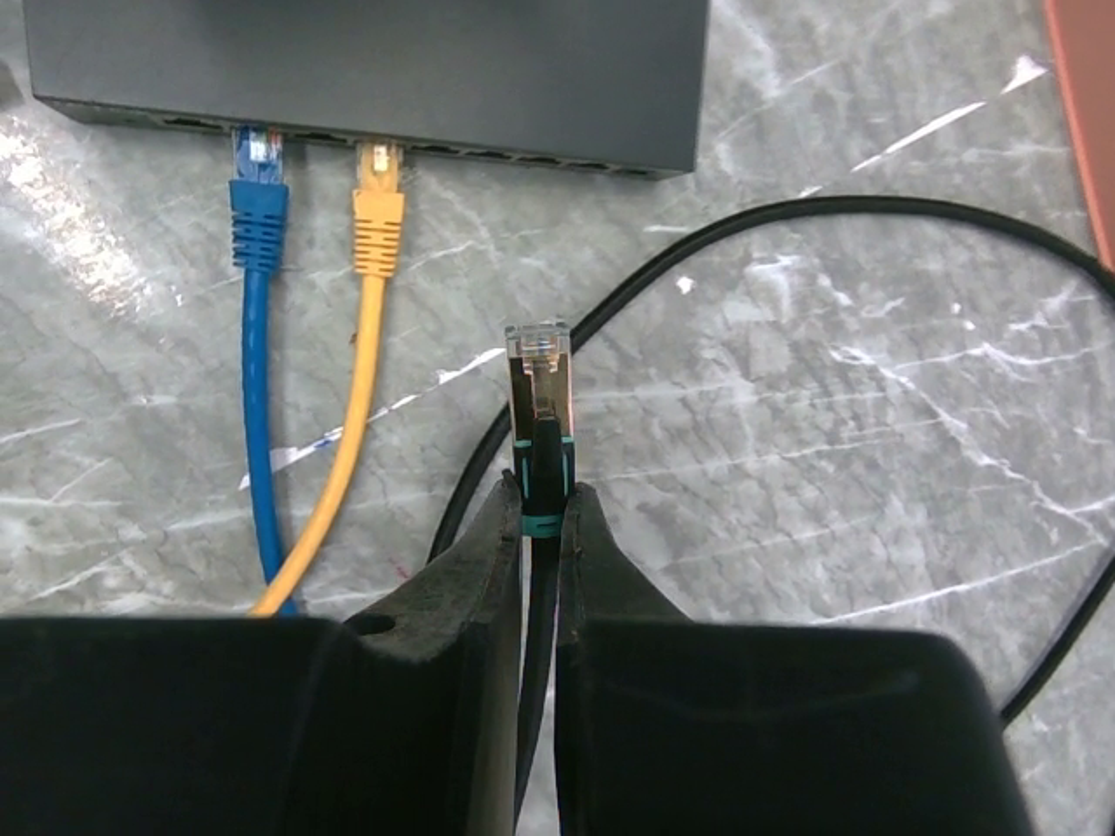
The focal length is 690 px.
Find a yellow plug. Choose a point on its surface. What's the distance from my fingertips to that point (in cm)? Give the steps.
Where the fingertips would meet: at (545, 499), depth: about 14.9 cm
Yellow plug: at (377, 199), depth: about 17.8 cm
Forward = object depth - fingertip depth = 17.8 - 14.9 = 2.9 cm
Right of the fingertips: about -4.5 cm
Down from the fingertips: about -7.4 cm
Distance = sqrt(forward^2 + right^2 + down^2) = sqrt(2.9^2 + (-4.5)^2 + (-7.4)^2) = 9.1 cm
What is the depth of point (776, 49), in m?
0.222
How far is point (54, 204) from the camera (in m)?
0.168
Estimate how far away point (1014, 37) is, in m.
0.251
